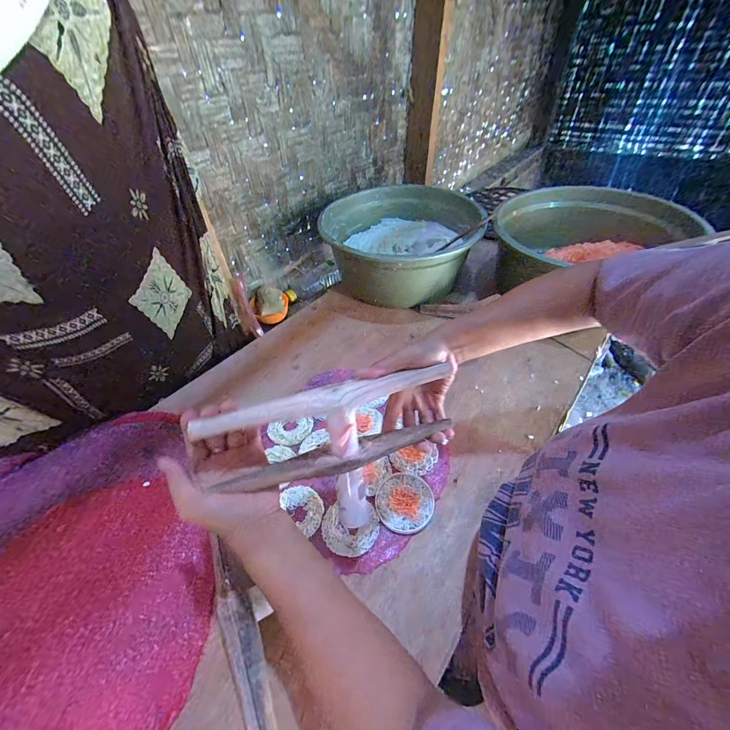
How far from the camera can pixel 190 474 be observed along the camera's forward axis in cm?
32.5

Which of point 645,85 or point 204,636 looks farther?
point 645,85

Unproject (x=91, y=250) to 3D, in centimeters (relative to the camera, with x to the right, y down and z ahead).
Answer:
(-42.5, -17.8, 49.1)

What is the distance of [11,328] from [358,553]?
588 mm

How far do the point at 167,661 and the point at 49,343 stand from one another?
1.570ft

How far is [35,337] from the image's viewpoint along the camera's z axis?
1.570 feet

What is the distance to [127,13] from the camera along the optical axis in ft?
1.353

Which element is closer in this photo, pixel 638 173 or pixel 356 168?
pixel 356 168

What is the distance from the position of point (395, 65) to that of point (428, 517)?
1150 mm

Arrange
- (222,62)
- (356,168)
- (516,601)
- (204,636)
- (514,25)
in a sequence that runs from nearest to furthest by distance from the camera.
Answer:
(516,601) → (204,636) → (222,62) → (356,168) → (514,25)

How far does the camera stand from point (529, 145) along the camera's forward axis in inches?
72.60

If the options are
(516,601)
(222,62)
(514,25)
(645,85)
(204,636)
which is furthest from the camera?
(645,85)

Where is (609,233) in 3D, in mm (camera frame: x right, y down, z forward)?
(708, -380, 915)

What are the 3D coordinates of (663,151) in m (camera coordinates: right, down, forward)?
(1.658, -1.188, 1.757)

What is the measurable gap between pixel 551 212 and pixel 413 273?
0.485 m

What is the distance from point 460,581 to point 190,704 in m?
0.332

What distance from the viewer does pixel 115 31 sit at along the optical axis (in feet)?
1.351

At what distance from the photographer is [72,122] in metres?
0.418

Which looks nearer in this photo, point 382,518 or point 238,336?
point 382,518

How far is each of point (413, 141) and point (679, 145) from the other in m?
1.693

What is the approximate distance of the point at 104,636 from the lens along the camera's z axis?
0.379m

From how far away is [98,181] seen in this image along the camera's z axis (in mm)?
461

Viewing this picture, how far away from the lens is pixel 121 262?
52.9 centimetres
